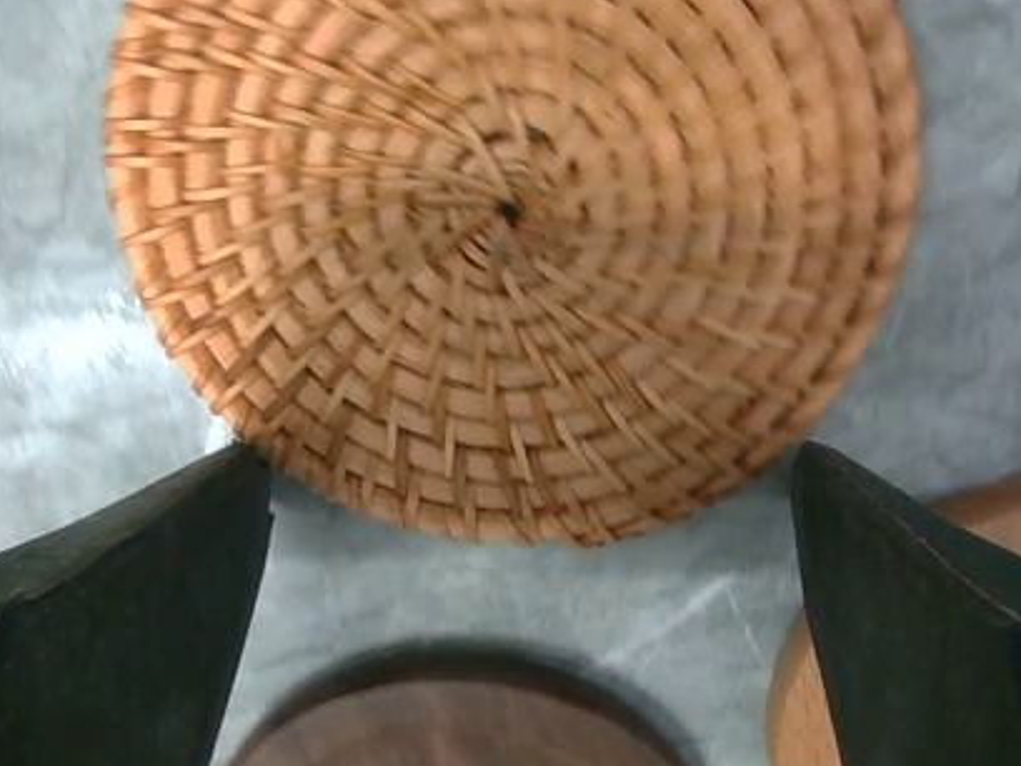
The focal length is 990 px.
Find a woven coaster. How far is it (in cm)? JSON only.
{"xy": [514, 136], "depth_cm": 12.7}
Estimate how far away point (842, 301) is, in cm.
13.4
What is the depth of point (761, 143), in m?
0.13
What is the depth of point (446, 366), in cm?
13.9
